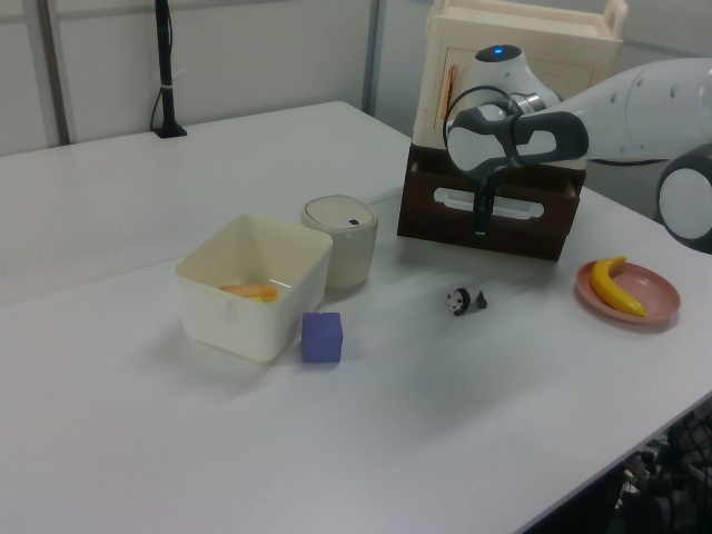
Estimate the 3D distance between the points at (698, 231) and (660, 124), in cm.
14.4
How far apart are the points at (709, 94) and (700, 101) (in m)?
0.01
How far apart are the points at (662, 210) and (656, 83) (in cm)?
14.8
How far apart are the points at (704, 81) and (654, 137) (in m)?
0.08
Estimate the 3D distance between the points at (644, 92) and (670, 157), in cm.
7.7
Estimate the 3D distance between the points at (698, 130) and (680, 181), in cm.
8.4
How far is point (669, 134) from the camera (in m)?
0.71
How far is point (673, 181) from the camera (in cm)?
64.3
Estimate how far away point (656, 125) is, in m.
0.71
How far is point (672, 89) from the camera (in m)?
0.70
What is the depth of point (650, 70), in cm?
73.8
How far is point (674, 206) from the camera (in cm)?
64.1
